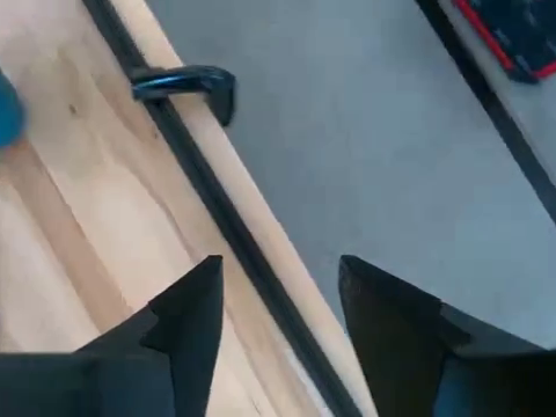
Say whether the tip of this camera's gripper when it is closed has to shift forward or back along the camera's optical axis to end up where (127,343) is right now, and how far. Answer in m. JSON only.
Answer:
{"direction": "back", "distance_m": 0.052}

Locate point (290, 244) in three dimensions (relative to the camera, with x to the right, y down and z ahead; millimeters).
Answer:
(10, 31, 321)

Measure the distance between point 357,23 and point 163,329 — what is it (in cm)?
133.5

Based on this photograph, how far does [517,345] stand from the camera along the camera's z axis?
64 millimetres

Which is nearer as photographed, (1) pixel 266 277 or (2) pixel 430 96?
(1) pixel 266 277

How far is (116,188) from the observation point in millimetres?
303

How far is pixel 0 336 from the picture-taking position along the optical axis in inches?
11.03

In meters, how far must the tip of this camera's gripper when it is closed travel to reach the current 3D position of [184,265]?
0.21

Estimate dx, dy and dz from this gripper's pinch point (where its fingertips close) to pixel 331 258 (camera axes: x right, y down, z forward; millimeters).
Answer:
(158, 134, 1049)

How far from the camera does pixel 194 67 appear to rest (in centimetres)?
29.2

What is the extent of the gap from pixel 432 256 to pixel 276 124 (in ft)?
2.08

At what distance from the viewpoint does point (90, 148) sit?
0.30 metres

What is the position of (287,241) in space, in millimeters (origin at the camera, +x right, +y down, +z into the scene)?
(8, 28, 320)

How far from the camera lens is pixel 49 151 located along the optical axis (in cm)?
29.6

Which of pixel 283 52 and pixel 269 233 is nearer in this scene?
pixel 269 233

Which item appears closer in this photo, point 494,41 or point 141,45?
point 141,45

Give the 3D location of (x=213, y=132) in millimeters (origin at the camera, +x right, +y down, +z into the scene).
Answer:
(-55, -64, 317)

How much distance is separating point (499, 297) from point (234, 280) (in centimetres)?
119.4

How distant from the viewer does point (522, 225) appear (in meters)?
1.26

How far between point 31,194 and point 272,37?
103.6cm

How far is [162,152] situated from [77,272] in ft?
0.39

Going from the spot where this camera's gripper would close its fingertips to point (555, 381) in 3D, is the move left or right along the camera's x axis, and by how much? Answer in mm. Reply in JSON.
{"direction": "right", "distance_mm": 27}

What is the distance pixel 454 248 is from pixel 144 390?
130.3 cm

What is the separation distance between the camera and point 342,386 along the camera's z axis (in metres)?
0.31

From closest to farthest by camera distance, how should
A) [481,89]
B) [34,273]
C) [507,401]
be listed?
[507,401] < [34,273] < [481,89]

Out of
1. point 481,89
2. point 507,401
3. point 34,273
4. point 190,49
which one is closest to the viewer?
point 507,401

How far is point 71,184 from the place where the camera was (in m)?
0.30
